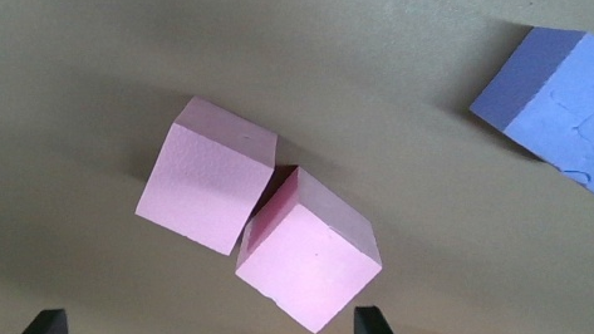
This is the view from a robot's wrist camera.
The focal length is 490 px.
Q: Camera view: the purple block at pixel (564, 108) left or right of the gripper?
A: Pretty sure it's right.
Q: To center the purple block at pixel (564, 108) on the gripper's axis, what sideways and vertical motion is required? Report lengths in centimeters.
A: You'd move 16.7 centimeters to the right and 6.5 centimeters up.
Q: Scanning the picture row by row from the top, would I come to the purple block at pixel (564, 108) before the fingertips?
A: Yes.
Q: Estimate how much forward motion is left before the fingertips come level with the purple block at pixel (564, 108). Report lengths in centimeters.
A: 7.5 centimeters or so.
